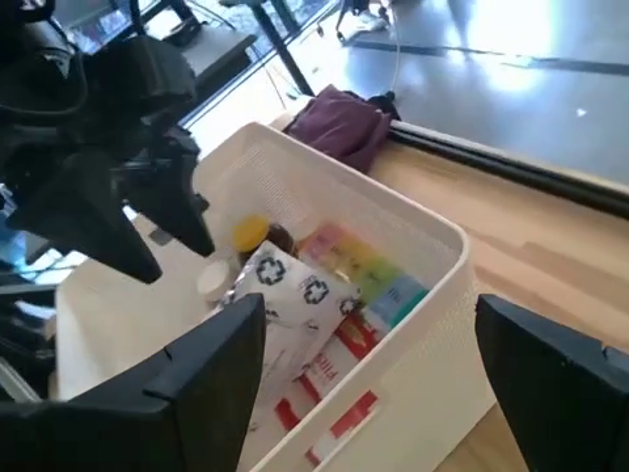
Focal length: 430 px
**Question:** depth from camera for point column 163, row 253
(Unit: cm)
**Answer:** approx. 53.1 centimetres

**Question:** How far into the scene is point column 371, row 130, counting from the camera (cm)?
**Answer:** approx. 70.4 centimetres

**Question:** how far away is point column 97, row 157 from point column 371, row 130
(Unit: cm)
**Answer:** approx. 52.8 centimetres

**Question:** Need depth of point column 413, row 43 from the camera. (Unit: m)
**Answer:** approx. 2.879 metres

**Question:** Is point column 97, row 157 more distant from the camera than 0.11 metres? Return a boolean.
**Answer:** true

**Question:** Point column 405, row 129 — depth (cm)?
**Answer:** approx. 72.1 centimetres

